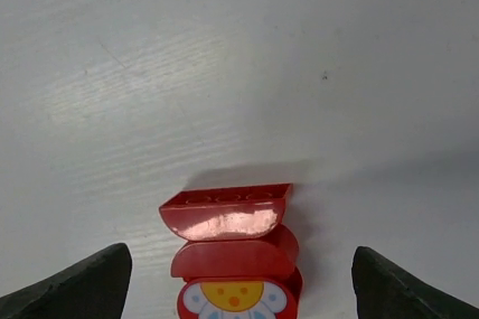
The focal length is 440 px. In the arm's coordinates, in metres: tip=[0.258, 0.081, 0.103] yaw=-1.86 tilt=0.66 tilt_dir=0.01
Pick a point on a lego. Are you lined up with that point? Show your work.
Lego: at (233, 272)
Where the gripper would land if lowered vertically: (273, 211)
Gap right in the picture ~ -0.020 m
Gap up in the picture ~ -0.033 m
Picture right, in the arm's axes = (cos(yaw), sin(yaw)) = (cos(-1.86), sin(-1.86)) = (-0.285, -0.958)
Picture up, in the arm's axes = (-sin(yaw), cos(yaw)) = (0.958, -0.285)
Move = gap right * picture right + gap up * picture up = -0.020 * (-0.285, -0.958) + (-0.033) * (0.958, -0.285) = (-0.026, 0.029) m
Target = tip + move = (0.258, 0.081) + (-0.026, 0.029) = (0.232, 0.110) m
Distance to move = sqrt((-0.026)**2 + 0.029**2) = 0.039 m
Lined up (within 0.02 m)? 0.039 >= 0.02, so no
